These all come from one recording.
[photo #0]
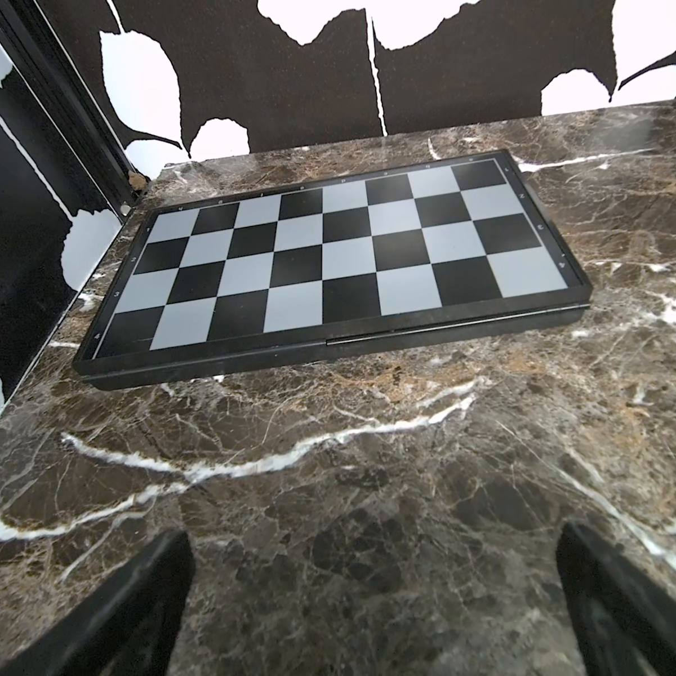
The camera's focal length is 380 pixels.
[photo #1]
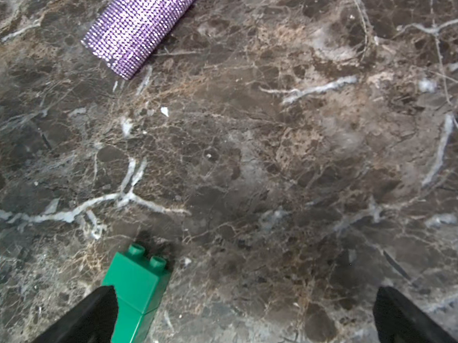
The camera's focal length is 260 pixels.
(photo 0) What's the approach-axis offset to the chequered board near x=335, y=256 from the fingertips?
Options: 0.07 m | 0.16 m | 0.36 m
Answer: 0.16 m
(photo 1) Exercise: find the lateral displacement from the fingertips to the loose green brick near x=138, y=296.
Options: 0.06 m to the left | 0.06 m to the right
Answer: 0.06 m to the left
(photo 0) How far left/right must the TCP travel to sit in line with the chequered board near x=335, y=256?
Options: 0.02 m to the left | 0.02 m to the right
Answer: 0.02 m to the left
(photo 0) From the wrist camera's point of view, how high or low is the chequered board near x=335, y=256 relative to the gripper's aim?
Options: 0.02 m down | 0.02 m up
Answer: 0.02 m up
